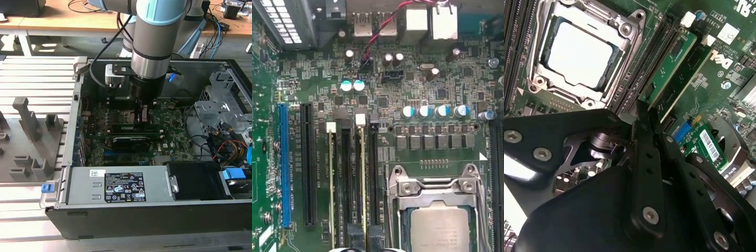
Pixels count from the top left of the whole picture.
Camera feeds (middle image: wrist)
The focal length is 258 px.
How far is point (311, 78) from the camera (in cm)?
19.8
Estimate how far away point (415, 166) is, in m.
0.197
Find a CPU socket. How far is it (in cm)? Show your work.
Location: (439, 228)
Edges: (387, 219), (487, 217)
Size in pixels = sqrt((487 - 387)**2 + (219 - 217)**2) = 100 px
True size ~ 7.7 cm
Depth = focal length * true size / size in pixels = 258 * 7.7 / 100 = 19.9 cm
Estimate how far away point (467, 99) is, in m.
0.198
